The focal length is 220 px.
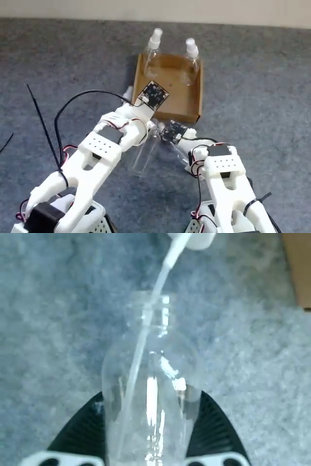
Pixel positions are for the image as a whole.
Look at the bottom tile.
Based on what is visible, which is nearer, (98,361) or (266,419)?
(98,361)

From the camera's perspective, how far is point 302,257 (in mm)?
101

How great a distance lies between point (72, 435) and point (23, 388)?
0.05 meters

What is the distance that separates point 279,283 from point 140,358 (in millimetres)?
84

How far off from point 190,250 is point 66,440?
98 mm

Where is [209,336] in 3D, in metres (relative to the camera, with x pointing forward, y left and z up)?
(0.120, -0.027, 0.008)

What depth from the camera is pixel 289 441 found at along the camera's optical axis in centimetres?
15.0

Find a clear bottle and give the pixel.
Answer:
(151, 378)

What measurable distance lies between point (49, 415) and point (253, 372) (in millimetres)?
119

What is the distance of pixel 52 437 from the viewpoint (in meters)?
0.12

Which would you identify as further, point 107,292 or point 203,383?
point 203,383

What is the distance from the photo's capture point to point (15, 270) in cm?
9.8

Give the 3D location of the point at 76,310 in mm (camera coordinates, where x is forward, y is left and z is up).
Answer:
(107, 41, 19)

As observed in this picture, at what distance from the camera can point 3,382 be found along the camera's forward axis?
11.2 cm

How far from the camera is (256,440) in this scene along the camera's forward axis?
145 mm

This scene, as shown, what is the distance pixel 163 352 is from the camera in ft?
0.33

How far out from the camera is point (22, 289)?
10.1cm
